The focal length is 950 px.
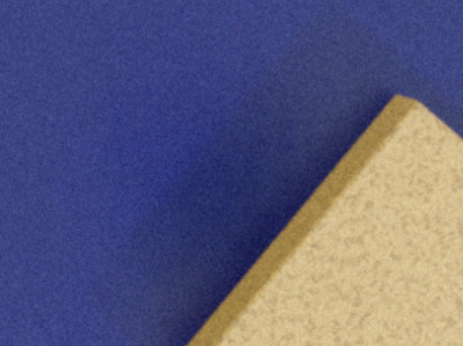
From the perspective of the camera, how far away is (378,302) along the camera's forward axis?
248 millimetres

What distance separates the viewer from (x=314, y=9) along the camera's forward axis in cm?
26.5

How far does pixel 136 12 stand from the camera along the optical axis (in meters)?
0.26

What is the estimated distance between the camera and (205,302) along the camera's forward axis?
0.28m
